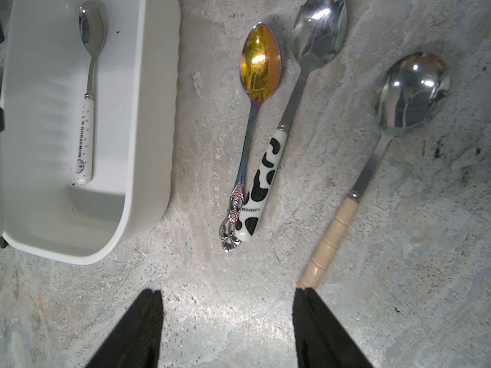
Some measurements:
After a 180-degree roll of the camera about its lens axis, is the beige-handled spoon at x=415, y=83 pictured to the left or right of the gold spoon at x=260, y=66? Left.
A gripper heading camera-right to come level with the beige-handled spoon at x=415, y=83 halts here. Which error is this, stopped short or overshot? Stopped short.
